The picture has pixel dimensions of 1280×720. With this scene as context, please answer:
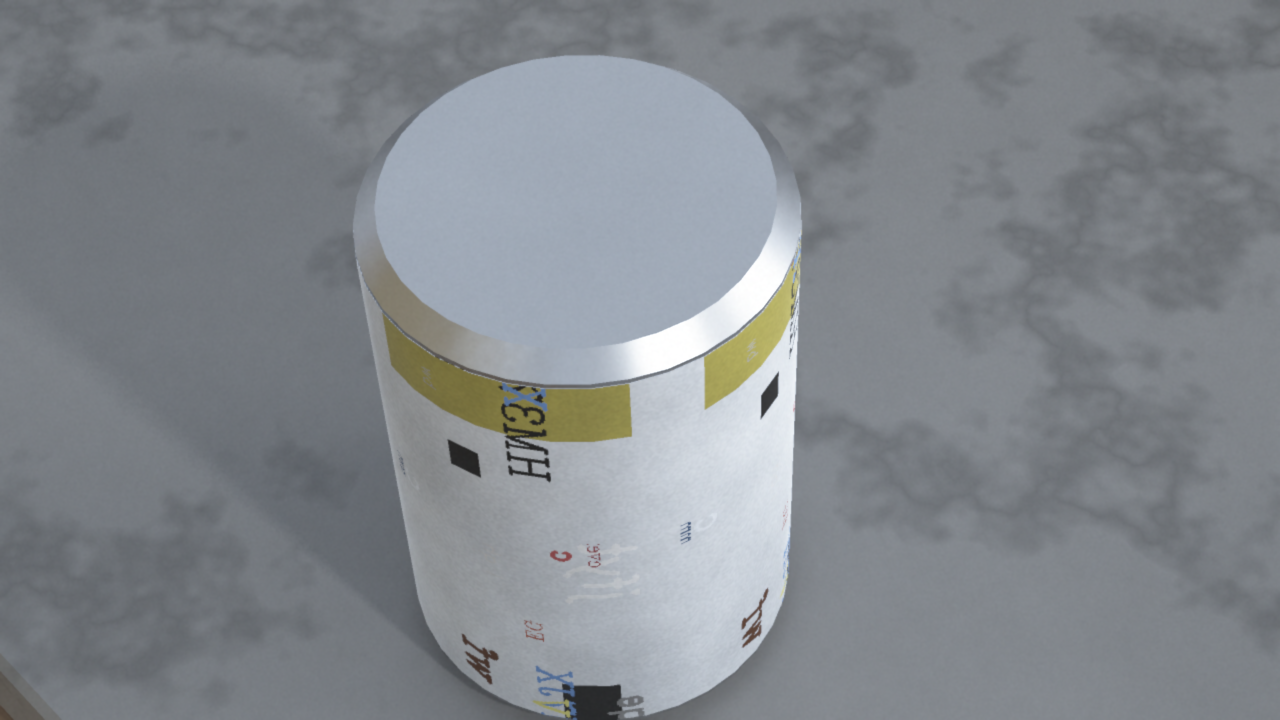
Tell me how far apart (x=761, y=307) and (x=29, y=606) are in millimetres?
180

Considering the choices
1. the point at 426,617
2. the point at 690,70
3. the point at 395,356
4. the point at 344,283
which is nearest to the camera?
the point at 395,356

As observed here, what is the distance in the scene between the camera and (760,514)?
413 mm

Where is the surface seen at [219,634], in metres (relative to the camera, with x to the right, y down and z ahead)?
(-0.083, 0.054, 0.458)

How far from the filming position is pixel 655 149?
386mm

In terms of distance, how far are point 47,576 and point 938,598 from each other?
17.9cm

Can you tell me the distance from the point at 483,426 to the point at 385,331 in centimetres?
2.2

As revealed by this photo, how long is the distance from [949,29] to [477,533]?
0.729 feet

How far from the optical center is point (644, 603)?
0.409m

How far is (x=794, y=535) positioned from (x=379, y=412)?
93 mm

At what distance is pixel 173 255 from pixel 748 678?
169mm

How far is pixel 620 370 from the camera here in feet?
1.181

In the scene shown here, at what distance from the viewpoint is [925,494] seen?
0.475m

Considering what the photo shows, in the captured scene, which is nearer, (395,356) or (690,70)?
(395,356)

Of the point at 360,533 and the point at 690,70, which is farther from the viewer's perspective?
the point at 690,70

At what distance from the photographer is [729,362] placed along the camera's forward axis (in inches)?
14.57

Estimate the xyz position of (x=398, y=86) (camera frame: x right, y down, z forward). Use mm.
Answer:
(-58, -65, 556)

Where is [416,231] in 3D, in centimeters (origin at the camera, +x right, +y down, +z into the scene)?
(-3.6, -2.1, 37.6)

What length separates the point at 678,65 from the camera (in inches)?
21.95

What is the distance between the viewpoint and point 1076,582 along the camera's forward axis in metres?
0.460

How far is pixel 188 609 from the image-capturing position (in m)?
0.462

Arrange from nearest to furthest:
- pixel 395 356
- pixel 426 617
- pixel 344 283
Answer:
1. pixel 395 356
2. pixel 426 617
3. pixel 344 283

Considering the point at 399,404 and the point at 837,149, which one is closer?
the point at 399,404
